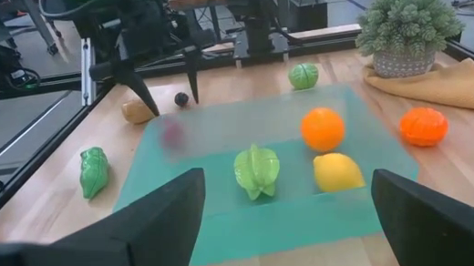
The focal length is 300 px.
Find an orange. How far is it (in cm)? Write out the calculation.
Location: (323, 129)
Opposite edges: (301, 129), (345, 129)
Apparent span = 345 - 301 = 44 px
Actual span ~ 5.2 cm
Depth = focal length * actual span / apparent span = 300 * 5.2 / 44 = 35.5 cm
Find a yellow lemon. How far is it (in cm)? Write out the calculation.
Location: (336, 170)
Opposite edges: (315, 175), (358, 167)
Apparent span = sqrt((358 - 315)**2 + (175 - 167)**2) = 44 px
Actual span ~ 4.4 cm
Depth = focal length * actual span / apparent span = 300 * 4.4 / 44 = 30.0 cm
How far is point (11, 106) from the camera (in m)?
2.997
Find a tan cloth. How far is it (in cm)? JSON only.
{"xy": [457, 86], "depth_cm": 41.9}
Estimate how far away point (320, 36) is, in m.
0.698
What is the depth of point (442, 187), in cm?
30.6
